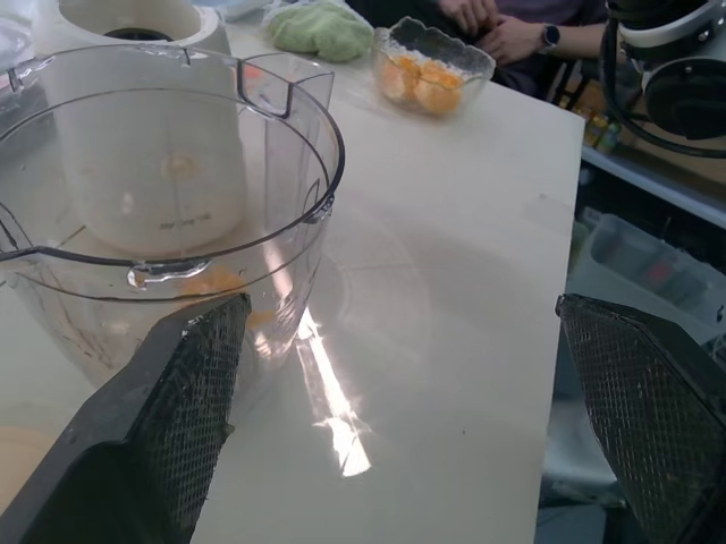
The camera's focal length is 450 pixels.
The point at (159, 448) or the point at (305, 127): which one is farther away from the camera?
the point at (305, 127)
In terms of depth, which comes first from the camera: the point at (568, 35) or the point at (200, 306)?
the point at (200, 306)
The point at (159, 448) from the point at (200, 306), distance?
32mm
Give me the depth of the point at (143, 33).
298mm
i need the depth for the point at (472, 416)
311mm
What's the as-the-crow-flies distance from the point at (165, 166) to the point at (568, 35)?
1057mm
